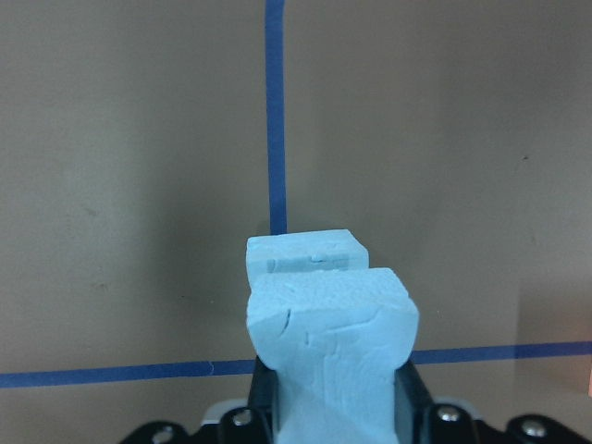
Ranking the surface at (185, 87) and the surface at (484, 409) by depth, the farther comes out as the surface at (484, 409).
Measured from the camera, the surface at (111, 40) is 232 millimeters away.
The distance from the camera to the surface at (351, 237) is 242 millimeters.
The vector from the surface at (351, 237) to the surface at (340, 387) has a length of 113 millimeters.
Of the surface at (493, 320) and the surface at (359, 387), the one sitting further away is the surface at (493, 320).
